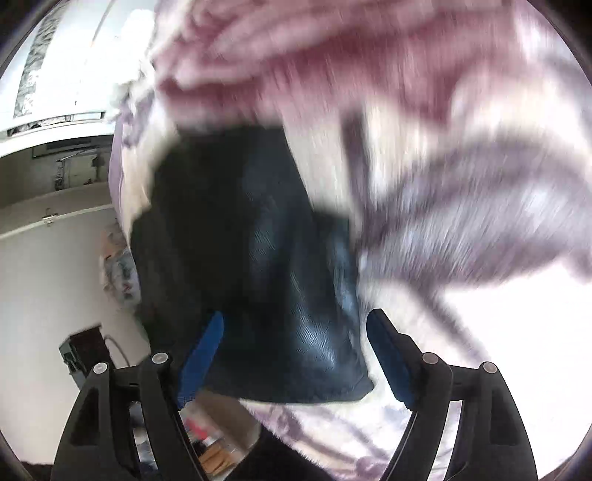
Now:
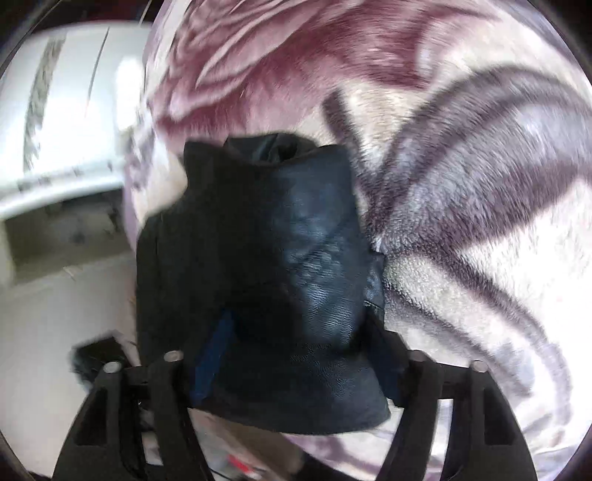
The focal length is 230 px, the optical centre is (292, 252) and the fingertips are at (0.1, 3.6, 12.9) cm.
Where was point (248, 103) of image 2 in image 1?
[264, 93]
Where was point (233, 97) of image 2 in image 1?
[248, 82]
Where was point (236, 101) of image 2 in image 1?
[251, 87]
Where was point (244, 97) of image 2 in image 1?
[261, 86]
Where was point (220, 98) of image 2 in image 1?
[234, 79]
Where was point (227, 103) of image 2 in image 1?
[241, 86]
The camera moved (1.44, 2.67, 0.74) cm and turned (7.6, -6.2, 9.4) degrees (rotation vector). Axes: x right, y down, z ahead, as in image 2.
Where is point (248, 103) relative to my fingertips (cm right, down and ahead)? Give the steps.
Match in image 1: (264, 93)
Lens distortion: large, but it has little effect on this depth
Corrected for the turn = (264, 93) rotated by (-7.6, 6.2, -9.4) degrees = (269, 140)
Disparity in y = 140 - 103 = 37 px
Pixels from centre = 140 - 252 = -112 px
Depth = (focal length * move down - pixels from centre * move ahead) / disparity = (230 * 2.67 - (-112) * 0.74) / 37 = (614.1 - (-82.88)) / 37 = 696.98 / 37 = 18.8 cm
Right of the camera ~ -4.3 cm
Down from the camera ~ -14.7 cm
From the fingertips = (right, down, depth) - fingertips = (-4.3, -14.7, 18.8) - (0.1, 3.6, 12.9) = (-4.4, -18.3, 5.9) cm
Is that point where the fingertips would close? no
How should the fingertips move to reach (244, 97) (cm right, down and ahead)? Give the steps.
Match in image 1: (261, 86)
Lens distortion: large, but it has little effect on this depth
Corrected for the turn = (261, 86) rotated by (-7.6, 6.2, -9.4) degrees = (266, 135)
Disparity in y = 135 - 97 = 38 px
Pixels from centre = 135 - 252 = -117 px
Depth = (focal length * move down - pixels from centre * move ahead) / disparity = (230 * 2.67 - (-117) * 0.74) / 38 = (614.1 - (-86.58)) / 38 = 700.68 / 38 = 18.4 cm
Right of the camera ~ -4.7 cm
Down from the camera ~ -15.2 cm
From the fingertips = (right, down, depth) - fingertips = (-4.7, -15.2, 18.4) - (0.1, 3.6, 12.9) = (-4.8, -18.8, 5.5) cm
Is that point where the fingertips would close? no
